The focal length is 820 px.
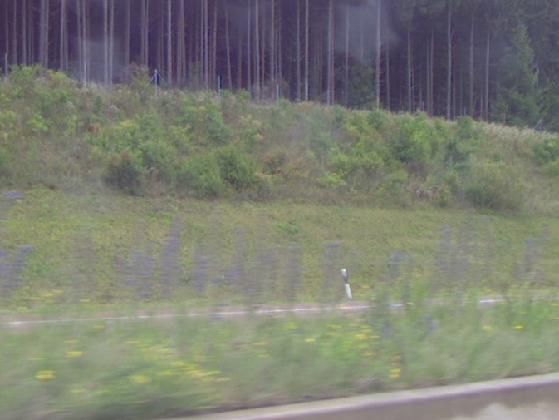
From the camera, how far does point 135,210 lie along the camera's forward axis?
33926mm

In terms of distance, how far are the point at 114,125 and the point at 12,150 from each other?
7227 mm

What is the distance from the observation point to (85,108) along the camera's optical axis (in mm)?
42419

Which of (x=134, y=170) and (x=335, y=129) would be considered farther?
(x=335, y=129)

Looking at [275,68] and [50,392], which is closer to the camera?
[50,392]

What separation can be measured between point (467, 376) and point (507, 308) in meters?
2.10

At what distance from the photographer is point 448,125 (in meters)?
68.5

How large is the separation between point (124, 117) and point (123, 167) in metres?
5.56

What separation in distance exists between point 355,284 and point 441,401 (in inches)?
105

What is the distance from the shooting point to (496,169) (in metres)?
50.3

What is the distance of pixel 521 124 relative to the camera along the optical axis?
242 ft

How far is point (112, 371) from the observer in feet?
10.2

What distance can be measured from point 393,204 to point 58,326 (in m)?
42.2

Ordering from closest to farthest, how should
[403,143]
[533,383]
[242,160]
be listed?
[533,383], [242,160], [403,143]

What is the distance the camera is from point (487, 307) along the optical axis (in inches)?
245

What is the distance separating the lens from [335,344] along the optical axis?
3708mm

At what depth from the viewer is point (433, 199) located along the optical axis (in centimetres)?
4850

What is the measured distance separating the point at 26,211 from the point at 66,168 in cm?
556

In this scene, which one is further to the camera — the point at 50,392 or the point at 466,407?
the point at 466,407

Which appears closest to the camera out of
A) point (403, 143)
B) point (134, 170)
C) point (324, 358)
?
point (324, 358)

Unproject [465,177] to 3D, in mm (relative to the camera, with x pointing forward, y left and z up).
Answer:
(50391, -10639, 1811)

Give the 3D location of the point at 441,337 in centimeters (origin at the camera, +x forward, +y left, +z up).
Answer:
(464, -86, -67)

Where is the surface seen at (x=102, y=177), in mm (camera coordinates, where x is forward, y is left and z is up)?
(36021, 7962, 1399)
